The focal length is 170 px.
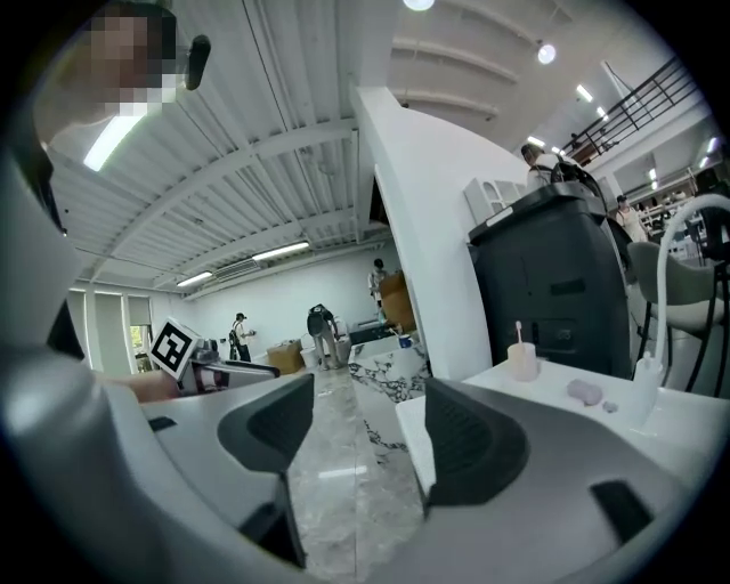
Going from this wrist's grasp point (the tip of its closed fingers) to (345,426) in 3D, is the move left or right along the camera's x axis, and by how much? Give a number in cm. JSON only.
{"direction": "left", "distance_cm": 21.5}

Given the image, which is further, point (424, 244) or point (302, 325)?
point (302, 325)

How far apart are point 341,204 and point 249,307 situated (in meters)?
3.466

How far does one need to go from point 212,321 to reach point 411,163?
5.746m

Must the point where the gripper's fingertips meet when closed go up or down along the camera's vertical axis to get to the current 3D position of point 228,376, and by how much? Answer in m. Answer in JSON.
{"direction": "down", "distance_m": 0.058}

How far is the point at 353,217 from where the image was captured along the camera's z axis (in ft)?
9.596

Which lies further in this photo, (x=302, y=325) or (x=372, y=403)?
(x=302, y=325)

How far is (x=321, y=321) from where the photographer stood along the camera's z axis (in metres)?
3.121

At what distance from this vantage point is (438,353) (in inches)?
29.22

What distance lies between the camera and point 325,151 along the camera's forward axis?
1591 millimetres

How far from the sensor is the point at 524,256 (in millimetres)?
489

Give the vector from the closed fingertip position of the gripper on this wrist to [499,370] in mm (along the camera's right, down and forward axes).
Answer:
(446, 202, 358)

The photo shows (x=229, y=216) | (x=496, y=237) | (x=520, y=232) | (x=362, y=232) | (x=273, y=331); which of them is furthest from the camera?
(x=273, y=331)

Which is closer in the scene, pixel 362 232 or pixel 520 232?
pixel 520 232

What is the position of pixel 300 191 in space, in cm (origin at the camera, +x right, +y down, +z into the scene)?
(-95.1, -146.6, 214.5)

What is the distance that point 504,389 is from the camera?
37.2 cm

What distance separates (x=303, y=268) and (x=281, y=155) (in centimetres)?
283.3

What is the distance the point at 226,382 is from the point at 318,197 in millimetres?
2796

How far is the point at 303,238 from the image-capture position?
3.352 m

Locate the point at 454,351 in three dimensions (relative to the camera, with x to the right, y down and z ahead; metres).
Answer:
(0.373, 0.249, 0.671)

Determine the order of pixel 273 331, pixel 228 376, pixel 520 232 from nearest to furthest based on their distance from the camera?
pixel 228 376, pixel 520 232, pixel 273 331

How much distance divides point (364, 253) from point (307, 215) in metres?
1.752

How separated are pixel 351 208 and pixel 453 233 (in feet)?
8.637

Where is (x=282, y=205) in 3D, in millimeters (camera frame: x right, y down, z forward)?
(-1330, -1377, 2357)

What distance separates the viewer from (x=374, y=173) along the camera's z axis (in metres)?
1.849

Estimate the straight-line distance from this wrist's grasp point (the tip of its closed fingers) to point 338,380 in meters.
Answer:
3.069

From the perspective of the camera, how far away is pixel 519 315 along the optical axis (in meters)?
0.552
